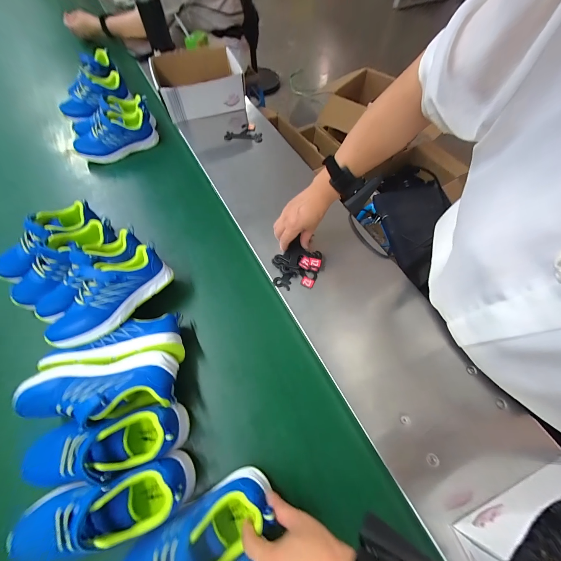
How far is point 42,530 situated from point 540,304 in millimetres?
571

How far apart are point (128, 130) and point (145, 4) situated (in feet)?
1.159

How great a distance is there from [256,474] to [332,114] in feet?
5.052

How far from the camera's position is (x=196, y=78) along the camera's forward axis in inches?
34.32

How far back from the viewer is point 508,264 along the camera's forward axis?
19.7cm

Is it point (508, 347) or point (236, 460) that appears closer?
point (508, 347)

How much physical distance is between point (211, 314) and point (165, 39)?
0.959 meters

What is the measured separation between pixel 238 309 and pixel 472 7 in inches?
19.43

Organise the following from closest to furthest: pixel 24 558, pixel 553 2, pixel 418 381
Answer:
pixel 553 2 → pixel 24 558 → pixel 418 381

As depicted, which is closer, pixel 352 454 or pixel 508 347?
pixel 508 347

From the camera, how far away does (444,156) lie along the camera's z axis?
4.119ft

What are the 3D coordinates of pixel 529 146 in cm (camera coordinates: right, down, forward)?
(17.2, -9.2, 17.4)

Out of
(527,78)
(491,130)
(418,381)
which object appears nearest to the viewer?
(527,78)

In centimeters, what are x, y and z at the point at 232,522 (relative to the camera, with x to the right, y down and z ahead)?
(-6.4, 32.0, 32.3)

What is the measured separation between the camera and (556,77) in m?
0.164

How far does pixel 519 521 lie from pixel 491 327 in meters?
0.246

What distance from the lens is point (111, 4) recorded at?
1.297 meters

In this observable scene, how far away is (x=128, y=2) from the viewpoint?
1.316 meters

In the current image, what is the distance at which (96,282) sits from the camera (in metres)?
0.393

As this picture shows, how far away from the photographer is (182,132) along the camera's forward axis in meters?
0.752

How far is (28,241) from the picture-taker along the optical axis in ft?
1.584

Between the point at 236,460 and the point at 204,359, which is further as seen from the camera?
the point at 204,359

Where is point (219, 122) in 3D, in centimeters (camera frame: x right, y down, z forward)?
(-18.7, -48.2, 78.1)
